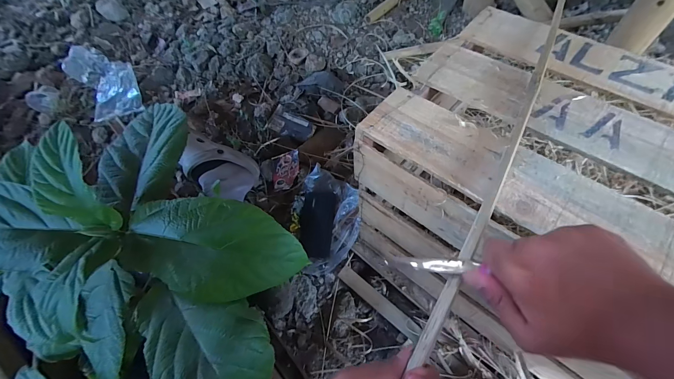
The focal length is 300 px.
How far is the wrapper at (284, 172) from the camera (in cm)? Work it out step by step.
Endpoints: (293, 150), (279, 190)
Physical size ≈ 11.5 cm
Size in the image = √((293 − 279)² + (190 − 150)²) = 42 px
Distance = focal length × physical size ÷ size in the image = 300 × 11.5 ÷ 42 = 82.1 cm
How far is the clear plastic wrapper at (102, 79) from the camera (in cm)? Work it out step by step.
Endpoints: (79, 45), (123, 116)
Physical size ≈ 26.6 cm
Size in the image = √((123 − 79)² + (116 − 45)²) = 84 px
Distance = focal length × physical size ÷ size in the image = 300 × 26.6 ÷ 84 = 95.0 cm
